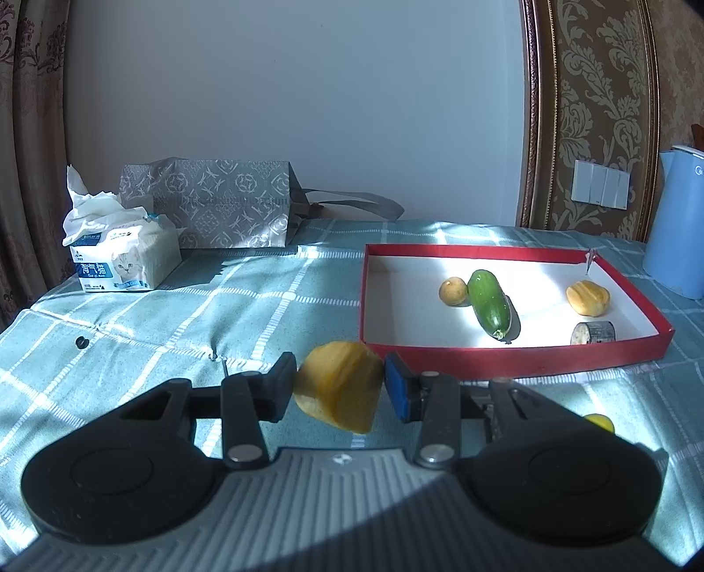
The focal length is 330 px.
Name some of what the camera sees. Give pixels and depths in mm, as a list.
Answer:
- cucumber (489, 302): 262 mm
- red tray (515, 363): 208 mm
- tissue pack (123, 260): 323 mm
- ridged yellow fruit chunk (339, 383): 134 mm
- grey patterned bag (211, 207): 432 mm
- small round yellow fruit (453, 291): 296 mm

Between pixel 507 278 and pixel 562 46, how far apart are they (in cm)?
54.1

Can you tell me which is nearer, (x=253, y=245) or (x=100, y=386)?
(x=100, y=386)

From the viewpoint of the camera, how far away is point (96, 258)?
0.321 m

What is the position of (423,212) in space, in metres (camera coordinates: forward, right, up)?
(0.704, 0.180, 0.149)

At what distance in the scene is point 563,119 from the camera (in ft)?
1.612

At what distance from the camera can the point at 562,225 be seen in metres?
0.587

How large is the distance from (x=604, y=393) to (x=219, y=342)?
0.325 meters

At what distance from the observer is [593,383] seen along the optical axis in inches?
7.73

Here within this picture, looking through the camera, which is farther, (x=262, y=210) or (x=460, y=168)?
(x=460, y=168)

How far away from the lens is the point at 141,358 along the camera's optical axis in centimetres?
24.0

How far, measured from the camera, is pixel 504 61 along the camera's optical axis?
1.723 ft

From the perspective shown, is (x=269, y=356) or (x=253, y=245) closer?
(x=269, y=356)

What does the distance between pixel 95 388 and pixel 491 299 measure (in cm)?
34.7

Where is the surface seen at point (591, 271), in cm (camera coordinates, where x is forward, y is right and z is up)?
(34.4, 33.2, 1.0)

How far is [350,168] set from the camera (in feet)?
2.242

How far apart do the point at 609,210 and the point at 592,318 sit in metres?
0.486

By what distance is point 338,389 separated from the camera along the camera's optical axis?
13.3 centimetres
